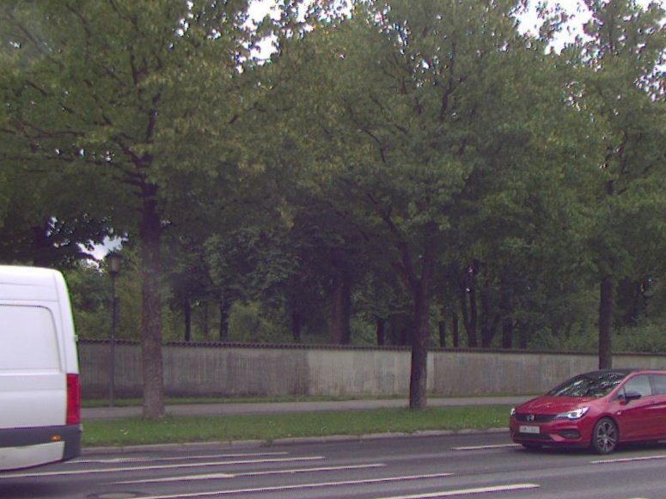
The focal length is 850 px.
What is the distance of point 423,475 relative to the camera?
432 inches

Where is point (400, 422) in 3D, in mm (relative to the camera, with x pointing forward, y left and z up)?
(19528, -1562, -3851)

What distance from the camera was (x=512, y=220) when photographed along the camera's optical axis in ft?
81.0

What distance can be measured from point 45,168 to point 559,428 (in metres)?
11.2

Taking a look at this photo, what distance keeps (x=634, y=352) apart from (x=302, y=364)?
2186 centimetres

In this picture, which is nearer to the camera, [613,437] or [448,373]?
[613,437]

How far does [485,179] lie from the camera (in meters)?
20.8

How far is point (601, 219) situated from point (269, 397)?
11151 mm

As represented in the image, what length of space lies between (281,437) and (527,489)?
8226mm

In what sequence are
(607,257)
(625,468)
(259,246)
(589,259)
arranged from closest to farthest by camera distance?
(625,468)
(589,259)
(607,257)
(259,246)

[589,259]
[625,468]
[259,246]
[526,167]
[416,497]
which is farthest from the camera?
[259,246]

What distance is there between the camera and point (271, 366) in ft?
109

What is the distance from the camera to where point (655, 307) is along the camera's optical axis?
207 ft

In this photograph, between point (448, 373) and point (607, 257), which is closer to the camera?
point (607, 257)

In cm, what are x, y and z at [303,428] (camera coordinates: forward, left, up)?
(1792, 64, -369)

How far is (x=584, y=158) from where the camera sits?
2350 centimetres

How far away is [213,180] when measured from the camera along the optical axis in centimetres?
1654

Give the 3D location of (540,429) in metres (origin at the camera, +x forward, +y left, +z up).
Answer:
(15.52, -3.75, -3.18)

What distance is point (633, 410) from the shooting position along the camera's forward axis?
51.3 feet

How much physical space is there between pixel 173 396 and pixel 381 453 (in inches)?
482

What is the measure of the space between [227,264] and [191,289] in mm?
14755

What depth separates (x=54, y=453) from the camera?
30.5 ft

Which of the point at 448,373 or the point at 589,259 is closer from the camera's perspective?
the point at 589,259
